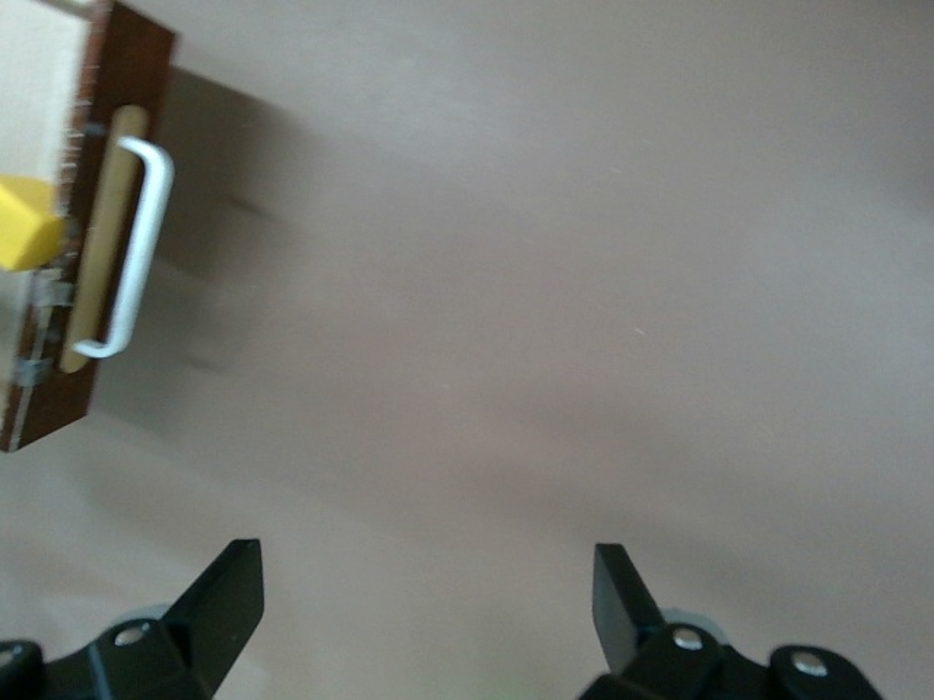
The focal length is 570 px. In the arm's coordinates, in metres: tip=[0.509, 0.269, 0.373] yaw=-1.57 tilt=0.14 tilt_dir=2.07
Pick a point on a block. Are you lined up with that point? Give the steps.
Block: pixel (26, 241)
Spot straight below the gripper: (506, 341)
Gap right in the image ≈ -0.323 m
Gap up in the image ≈ 0.095 m
Image right, in the arm's axes = (cos(yaw), sin(yaw)) = (cos(-1.57), sin(-1.57)) = (0.001, -1.000)
Image up, in the arm's axes = (-sin(yaw), cos(yaw)) = (1.000, 0.001)
Move = gap right * image right + gap up * image up = -0.323 * (0.001, -1.000) + 0.095 * (1.000, 0.001) = (0.095, 0.323) m
Goal = tip + move = (0.509, 0.269) + (0.095, 0.323) = (0.604, 0.592) m
Distance to move = sqrt(0.095^2 + 0.323^2) = 0.337 m
Lined up (within 0.02 m)? 0.337 >= 0.02, so no
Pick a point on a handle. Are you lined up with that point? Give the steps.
Handle: pixel (140, 251)
Spot straight below the gripper: (506, 341)
Gap right in the image ≈ -0.257 m
Gap up in the image ≈ 0.087 m
Image right, in the arm's axes = (cos(yaw), sin(yaw)) = (cos(-1.57), sin(-1.57)) = (0.001, -1.000)
Image up, in the arm's axes = (-sin(yaw), cos(yaw)) = (1.000, 0.001)
Move = gap right * image right + gap up * image up = -0.257 * (0.001, -1.000) + 0.087 * (1.000, 0.001) = (0.087, 0.257) m
Goal = tip + move = (0.509, 0.269) + (0.087, 0.257) = (0.596, 0.526) m
Distance to move = sqrt(0.087^2 + 0.257^2) = 0.271 m
Lined up (within 0.02 m)? 0.271 >= 0.02, so no
